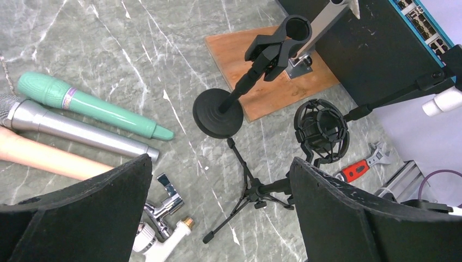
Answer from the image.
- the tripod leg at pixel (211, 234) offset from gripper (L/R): left: 0.03 metres
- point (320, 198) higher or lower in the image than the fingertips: lower
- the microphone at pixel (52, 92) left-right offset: left: 0.26 metres
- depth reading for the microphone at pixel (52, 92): 0.35 metres
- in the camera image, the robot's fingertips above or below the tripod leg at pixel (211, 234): above
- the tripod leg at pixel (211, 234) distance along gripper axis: 0.04 metres
